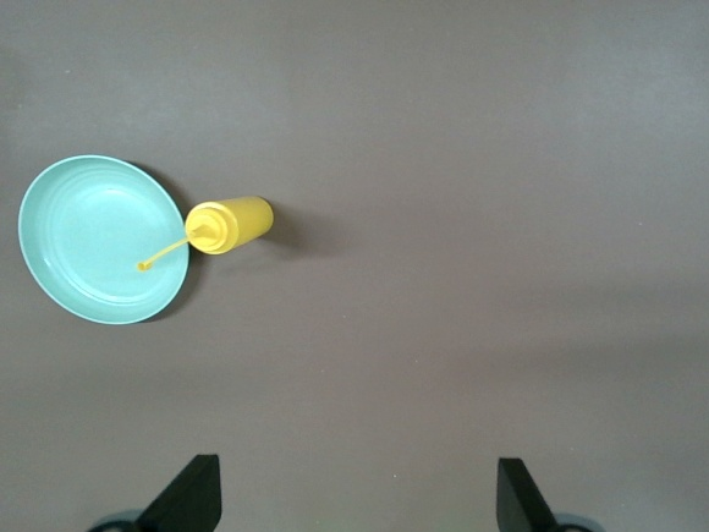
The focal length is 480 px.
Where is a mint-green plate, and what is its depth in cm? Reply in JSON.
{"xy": [87, 239], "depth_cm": 56.7}
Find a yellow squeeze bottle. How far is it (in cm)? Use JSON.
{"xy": [229, 224], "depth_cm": 42.8}
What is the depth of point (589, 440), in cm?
62.6
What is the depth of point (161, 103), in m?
0.532
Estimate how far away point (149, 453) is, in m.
0.644
